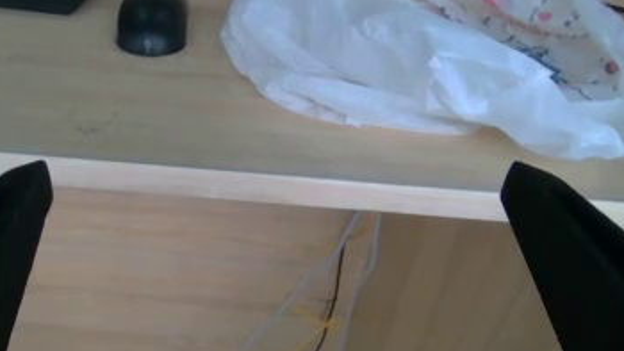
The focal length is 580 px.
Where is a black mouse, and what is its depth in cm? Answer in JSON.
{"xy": [154, 8], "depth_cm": 41.7}
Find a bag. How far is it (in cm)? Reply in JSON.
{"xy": [410, 25], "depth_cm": 30.4}
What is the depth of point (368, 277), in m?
0.925
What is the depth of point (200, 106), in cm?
35.7
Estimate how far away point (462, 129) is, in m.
0.348
